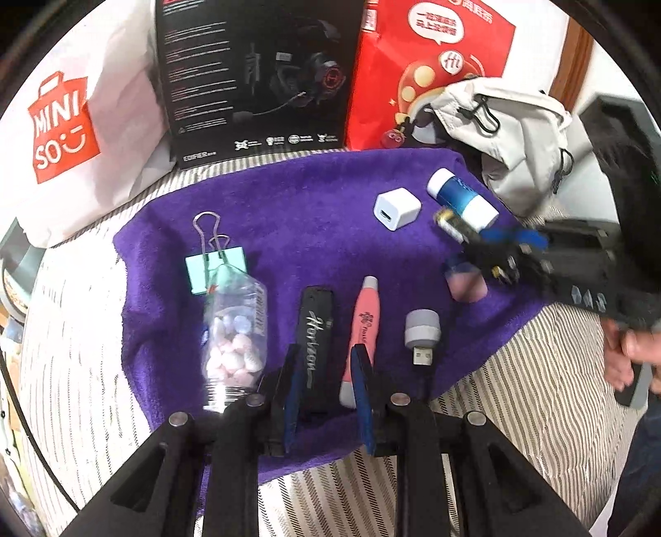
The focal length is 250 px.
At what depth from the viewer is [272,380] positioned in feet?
0.304

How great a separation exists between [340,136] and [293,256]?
0.195 meters

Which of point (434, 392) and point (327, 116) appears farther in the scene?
point (327, 116)

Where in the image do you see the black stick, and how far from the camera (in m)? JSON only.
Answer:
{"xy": [316, 331], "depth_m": 0.149}

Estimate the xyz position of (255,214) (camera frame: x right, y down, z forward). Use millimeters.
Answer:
(-61, -62, 206)

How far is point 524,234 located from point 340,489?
205 millimetres

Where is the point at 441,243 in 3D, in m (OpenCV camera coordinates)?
(0.105, -0.040, 0.213)

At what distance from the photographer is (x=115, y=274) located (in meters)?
0.172

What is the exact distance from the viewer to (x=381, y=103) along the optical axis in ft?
0.765

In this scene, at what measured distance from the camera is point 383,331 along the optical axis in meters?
0.165

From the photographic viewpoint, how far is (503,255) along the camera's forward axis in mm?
130

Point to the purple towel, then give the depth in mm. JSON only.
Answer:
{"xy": [314, 198], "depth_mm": 224}

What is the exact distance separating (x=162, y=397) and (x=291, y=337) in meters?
0.087

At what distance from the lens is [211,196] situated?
18.6cm

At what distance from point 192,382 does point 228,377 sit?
0.032 m

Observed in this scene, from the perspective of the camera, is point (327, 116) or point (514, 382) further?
point (327, 116)

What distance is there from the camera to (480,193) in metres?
0.232

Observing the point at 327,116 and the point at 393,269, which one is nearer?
the point at 393,269

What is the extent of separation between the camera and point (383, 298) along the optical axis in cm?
17.8
